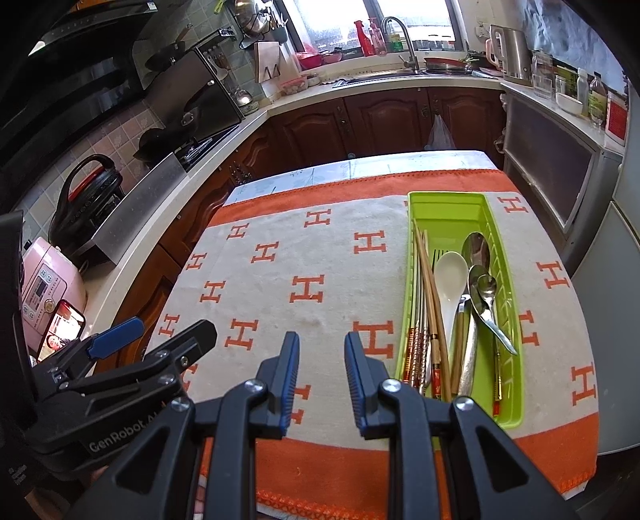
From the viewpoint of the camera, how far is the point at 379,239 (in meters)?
0.346

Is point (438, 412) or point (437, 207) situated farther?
point (437, 207)

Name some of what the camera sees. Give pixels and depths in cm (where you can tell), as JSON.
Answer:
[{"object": "green utensil tray", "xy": [448, 206], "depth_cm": 31.3}, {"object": "white ceramic spoon", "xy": [450, 272], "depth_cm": 25.2}, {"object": "black cooker", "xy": [90, 192]}, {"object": "pink appliance", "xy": [44, 284]}]

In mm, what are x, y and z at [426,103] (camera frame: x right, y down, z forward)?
(444, -728, 772)

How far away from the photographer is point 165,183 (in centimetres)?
53.1

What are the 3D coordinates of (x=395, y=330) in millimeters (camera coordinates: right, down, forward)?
(82, 60, 257)

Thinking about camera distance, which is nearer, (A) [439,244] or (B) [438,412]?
(B) [438,412]

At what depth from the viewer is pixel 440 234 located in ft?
1.036

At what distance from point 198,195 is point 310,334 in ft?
1.796

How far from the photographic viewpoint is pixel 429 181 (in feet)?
1.309

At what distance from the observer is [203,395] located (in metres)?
0.269

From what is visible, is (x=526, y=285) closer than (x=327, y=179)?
Yes

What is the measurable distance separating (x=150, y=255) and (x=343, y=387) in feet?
1.642

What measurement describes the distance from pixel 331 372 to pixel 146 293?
460 mm

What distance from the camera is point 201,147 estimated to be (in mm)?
782

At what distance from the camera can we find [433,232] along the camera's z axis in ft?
1.052

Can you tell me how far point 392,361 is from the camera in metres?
0.236

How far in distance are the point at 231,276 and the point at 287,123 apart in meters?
0.904
